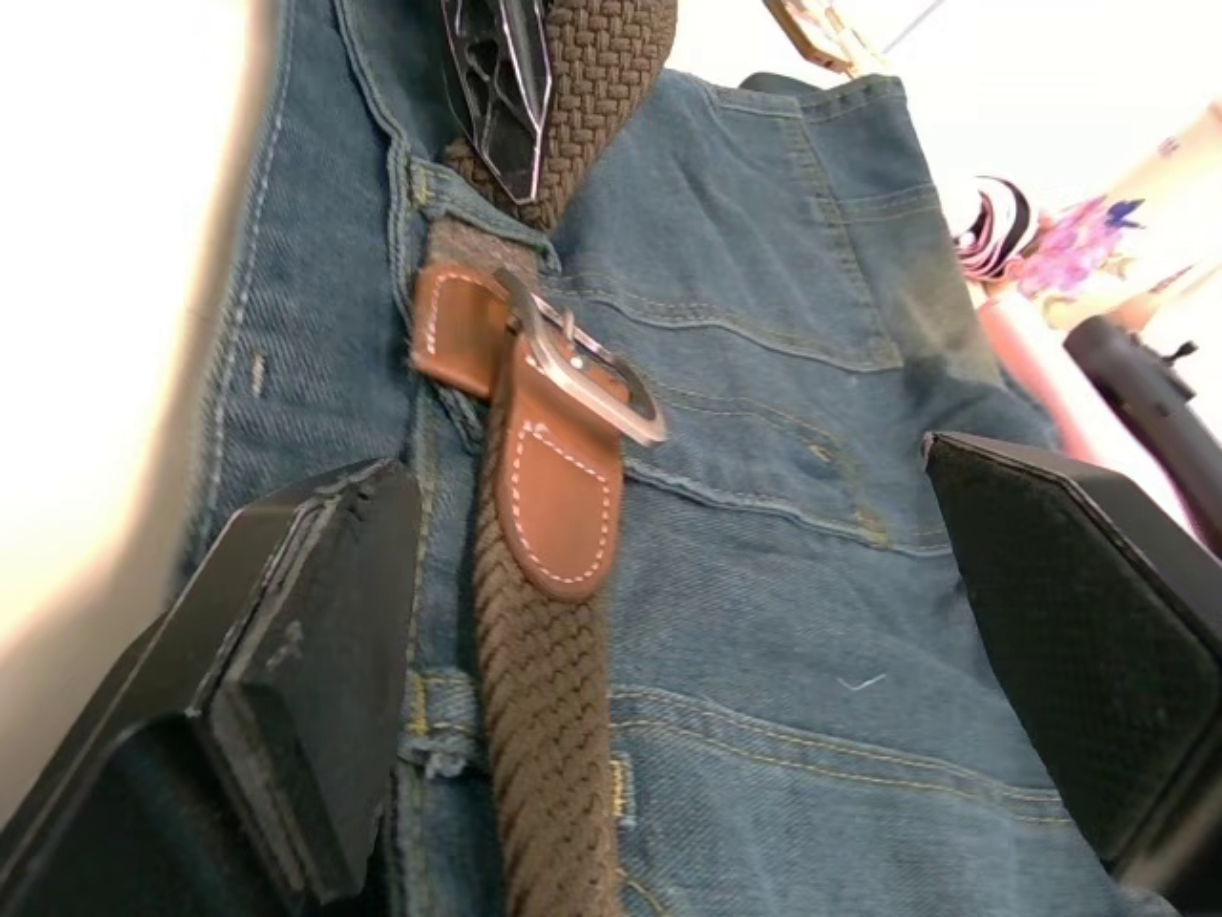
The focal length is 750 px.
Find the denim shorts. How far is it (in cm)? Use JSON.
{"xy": [825, 755], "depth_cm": 15.9}
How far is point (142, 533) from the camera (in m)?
0.107
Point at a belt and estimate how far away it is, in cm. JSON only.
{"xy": [566, 400], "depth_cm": 13.9}
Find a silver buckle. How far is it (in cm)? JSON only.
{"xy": [638, 419], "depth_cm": 14.9}
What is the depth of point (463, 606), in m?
0.112
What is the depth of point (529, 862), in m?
0.092
